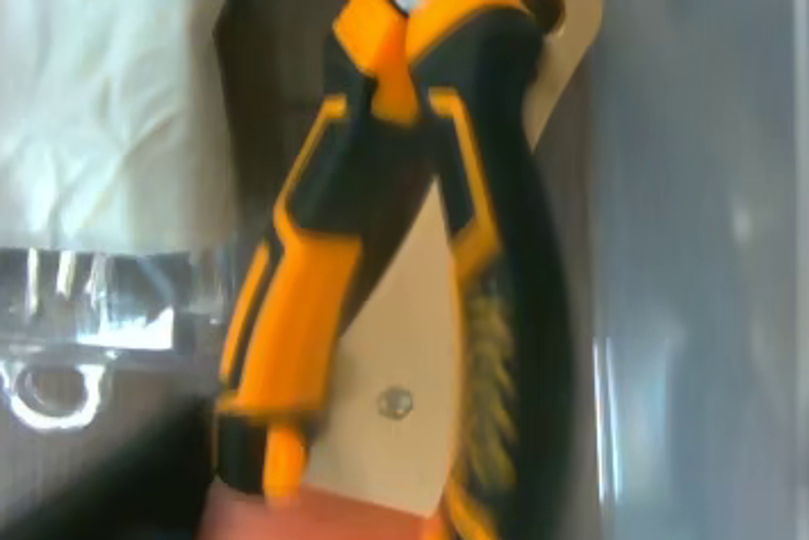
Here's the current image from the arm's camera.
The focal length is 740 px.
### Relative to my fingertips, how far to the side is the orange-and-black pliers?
1.5 cm to the left or so.

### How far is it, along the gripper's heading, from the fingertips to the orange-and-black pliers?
I'd say 6.6 cm.

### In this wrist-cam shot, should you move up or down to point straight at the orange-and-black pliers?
Head up to aim at the orange-and-black pliers.

